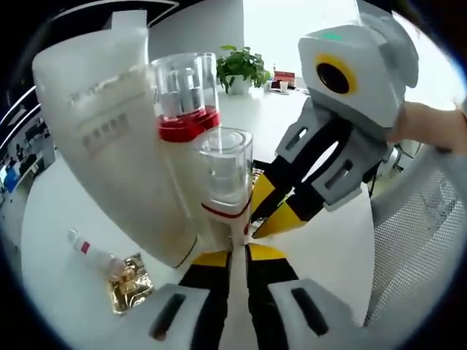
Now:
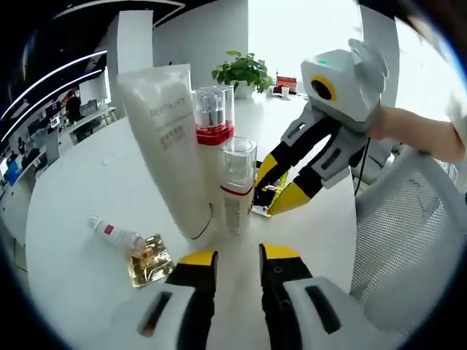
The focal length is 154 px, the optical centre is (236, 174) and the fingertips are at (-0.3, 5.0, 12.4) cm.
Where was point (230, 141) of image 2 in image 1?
[215, 136]
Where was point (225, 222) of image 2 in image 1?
[214, 246]
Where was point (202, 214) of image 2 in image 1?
[179, 240]
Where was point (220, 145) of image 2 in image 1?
[196, 141]
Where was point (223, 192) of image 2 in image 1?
[207, 212]
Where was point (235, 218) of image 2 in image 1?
[227, 244]
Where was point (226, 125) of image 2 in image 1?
[206, 111]
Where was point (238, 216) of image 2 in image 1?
[232, 243]
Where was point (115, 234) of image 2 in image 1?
[91, 253]
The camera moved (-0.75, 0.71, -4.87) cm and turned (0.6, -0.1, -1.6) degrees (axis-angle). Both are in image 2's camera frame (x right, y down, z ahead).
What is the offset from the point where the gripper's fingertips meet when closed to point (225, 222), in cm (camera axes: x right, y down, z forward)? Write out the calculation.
Match in image 1: (214, 246)
Lens distortion: too large to triangulate
Depth ≈ 17.5 cm
Right of the camera ≈ -1.3 cm
Down from the camera ≈ 5.7 cm
From the fingertips = (right, down, depth) - fingertips = (-1.3, 5.7, 17.5) - (-0.3, 5.0, 12.4) = (-1.0, 0.7, 5.1) cm
If I closed now, would that point be between the fingertips? no
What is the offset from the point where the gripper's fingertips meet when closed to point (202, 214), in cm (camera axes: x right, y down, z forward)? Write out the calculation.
Match in image 1: (179, 240)
Lens distortion: too large to triangulate
Depth ≈ 14.4 cm
Right of the camera ≈ -3.3 cm
Down from the camera ≈ 3.9 cm
From the fingertips = (right, down, depth) - fingertips = (-3.3, 3.9, 14.4) - (-0.3, 5.0, 12.4) = (-3.0, -1.1, 2.0) cm
If I closed now, would that point be between the fingertips? no
